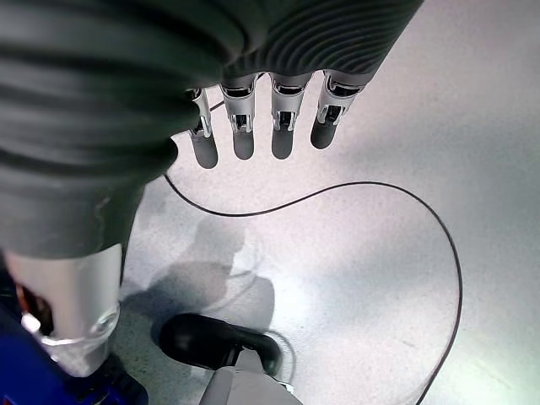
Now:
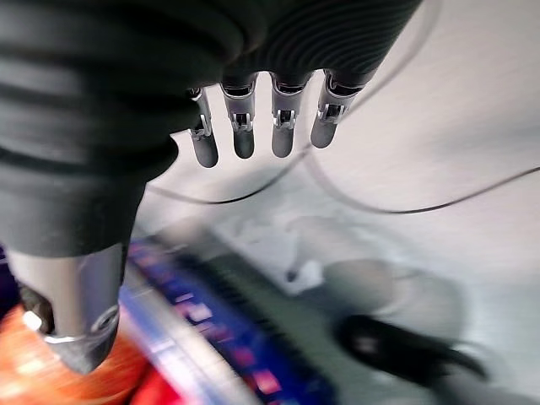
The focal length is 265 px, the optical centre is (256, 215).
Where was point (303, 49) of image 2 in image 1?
on the gripper
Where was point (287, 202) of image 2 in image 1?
hidden
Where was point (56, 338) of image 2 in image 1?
on the gripper
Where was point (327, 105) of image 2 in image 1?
on the gripper
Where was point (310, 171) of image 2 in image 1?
hidden
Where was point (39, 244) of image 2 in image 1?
on the gripper
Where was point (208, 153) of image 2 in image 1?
on the gripper
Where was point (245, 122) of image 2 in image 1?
on the gripper
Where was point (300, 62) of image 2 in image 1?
on the gripper
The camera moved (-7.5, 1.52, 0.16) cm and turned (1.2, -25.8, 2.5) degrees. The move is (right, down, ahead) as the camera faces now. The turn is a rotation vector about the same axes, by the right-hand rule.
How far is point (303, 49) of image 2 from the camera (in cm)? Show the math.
Same point in image 1: it moves with the camera, so can't triangulate
Depth ≈ 7.9 cm
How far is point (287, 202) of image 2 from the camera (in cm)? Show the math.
Same point in image 1: hidden, so can't triangulate
Depth ≈ 60.1 cm
